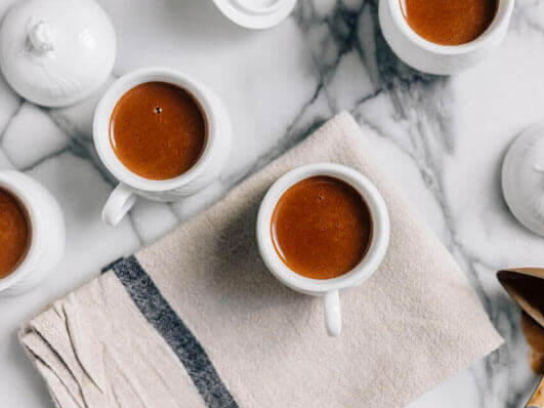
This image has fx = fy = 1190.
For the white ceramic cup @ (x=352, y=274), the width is 67 mm.
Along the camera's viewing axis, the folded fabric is 649 mm out.
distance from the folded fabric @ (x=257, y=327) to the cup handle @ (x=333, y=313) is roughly 67 mm
